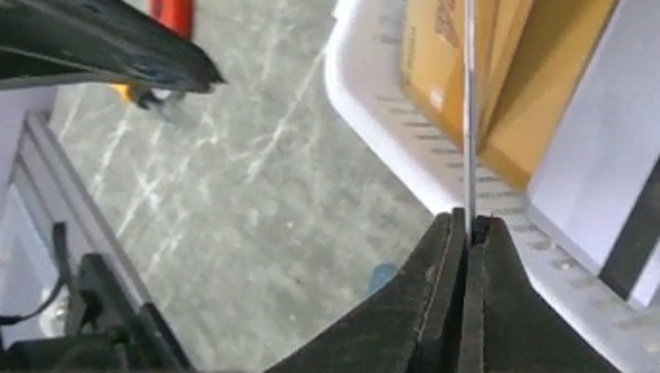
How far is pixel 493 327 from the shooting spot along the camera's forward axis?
0.091 meters

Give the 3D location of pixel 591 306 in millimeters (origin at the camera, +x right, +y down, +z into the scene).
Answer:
(74, 35, 232)

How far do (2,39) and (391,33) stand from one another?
160 mm

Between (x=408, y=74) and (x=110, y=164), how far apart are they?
34.8 centimetres

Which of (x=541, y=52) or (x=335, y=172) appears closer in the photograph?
(x=541, y=52)

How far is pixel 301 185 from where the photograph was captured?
418 millimetres

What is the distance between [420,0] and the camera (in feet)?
1.016

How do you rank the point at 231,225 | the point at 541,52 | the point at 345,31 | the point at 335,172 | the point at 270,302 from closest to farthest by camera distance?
1. the point at 541,52
2. the point at 345,31
3. the point at 335,172
4. the point at 270,302
5. the point at 231,225

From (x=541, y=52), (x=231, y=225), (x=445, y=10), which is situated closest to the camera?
(x=541, y=52)

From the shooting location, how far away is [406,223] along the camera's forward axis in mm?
349

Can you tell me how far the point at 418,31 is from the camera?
0.312 meters

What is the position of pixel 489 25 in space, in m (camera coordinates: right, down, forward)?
(0.053, -0.054, 0.273)

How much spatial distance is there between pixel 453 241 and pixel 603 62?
143 mm

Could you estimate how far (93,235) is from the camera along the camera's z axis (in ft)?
2.073

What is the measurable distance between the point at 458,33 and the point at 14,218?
0.567 meters

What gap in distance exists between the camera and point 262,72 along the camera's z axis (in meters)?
0.450

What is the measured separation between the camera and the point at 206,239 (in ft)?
1.621

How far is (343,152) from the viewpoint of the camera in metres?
0.388

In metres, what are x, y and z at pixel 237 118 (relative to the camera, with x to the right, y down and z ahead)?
(-0.048, -0.038, 0.472)

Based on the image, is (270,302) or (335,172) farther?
(270,302)

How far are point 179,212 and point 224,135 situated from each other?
67 mm

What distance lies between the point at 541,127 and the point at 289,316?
192mm

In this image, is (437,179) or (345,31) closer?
(437,179)
